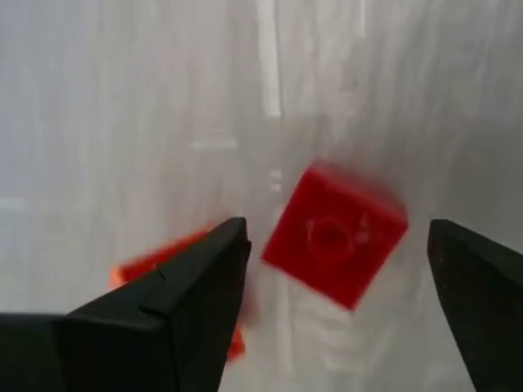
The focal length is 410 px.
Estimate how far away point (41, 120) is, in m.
0.152
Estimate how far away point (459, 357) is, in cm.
13.7
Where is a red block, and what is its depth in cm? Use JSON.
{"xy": [333, 236], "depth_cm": 11.8}
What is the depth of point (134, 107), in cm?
14.3
